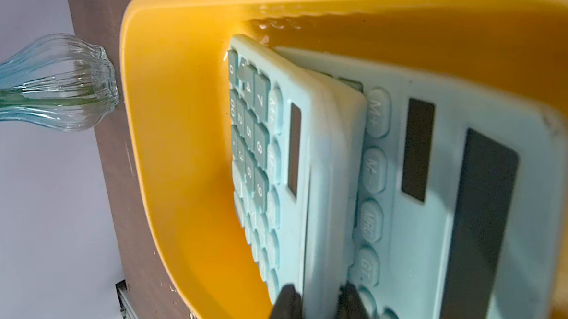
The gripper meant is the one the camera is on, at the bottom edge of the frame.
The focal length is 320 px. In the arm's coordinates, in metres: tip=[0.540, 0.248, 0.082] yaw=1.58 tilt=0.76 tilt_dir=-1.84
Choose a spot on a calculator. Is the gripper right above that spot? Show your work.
Calculator: at (455, 230)
Spot straight below the gripper: (385, 245)
Error right in the picture ≈ 0.025 m
Error up in the picture ≈ 0.021 m
Picture right, in the arm's axes = (cos(yaw), sin(yaw)) = (cos(1.58), sin(1.58)) = (-0.009, 1.000)
Picture up, in the arm's axes = (-sin(yaw), cos(yaw)) = (-1.000, -0.009)
Move = error right × picture right + error up × picture up = 0.025 × (-0.009, 1.000) + 0.021 × (-1.000, -0.009) = (-0.021, 0.025) m
New position = tip + move = (0.540, 0.248) + (-0.021, 0.025) = (0.519, 0.273) m
Length of the move = √((-0.021)² + 0.025²) = 0.033 m
Lined up (within 0.02 m)? 0.033 ≥ 0.02, so no
